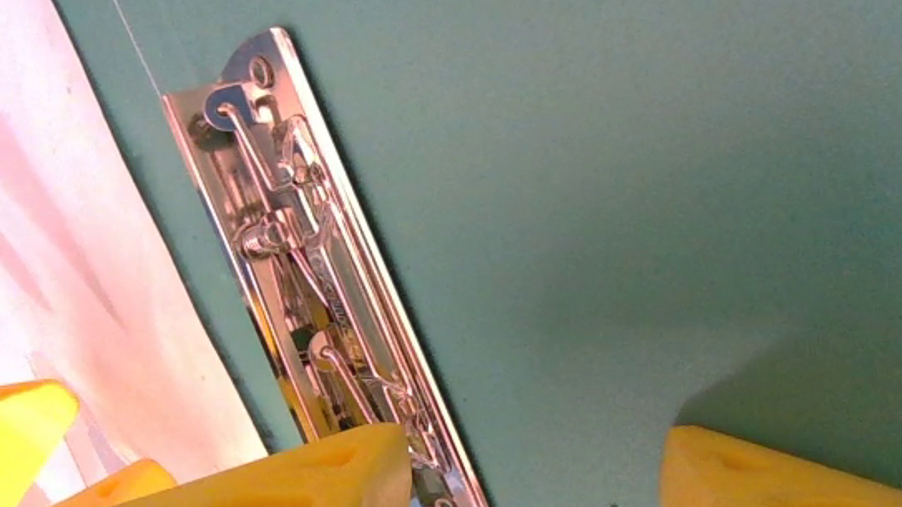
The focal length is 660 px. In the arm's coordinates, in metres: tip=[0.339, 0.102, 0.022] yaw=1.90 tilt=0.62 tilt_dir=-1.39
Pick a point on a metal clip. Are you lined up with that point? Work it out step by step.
Metal clip: pixel (259, 155)
Where the gripper would land if lowered vertically: (557, 437)
Error right in the image ~ -0.059 m
Error up in the image ~ 0.035 m
Image right, in the arm's axes = (cos(yaw), sin(yaw)) = (cos(1.90), sin(1.90)) = (-0.323, 0.946)
Image up, in the arm's axes = (-sin(yaw), cos(yaw)) = (-0.946, -0.323)
Move = error right * image right + error up * image up = -0.059 * (-0.323, 0.946) + 0.035 * (-0.946, -0.323) = (-0.014, -0.067) m
New position = tip + move = (0.339, 0.102) + (-0.014, -0.067) = (0.325, 0.035) m
Distance to move = sqrt((-0.014)**2 + (-0.067)**2) = 0.068 m
Lined up (within 0.02 m)? 0.068 >= 0.02, so no
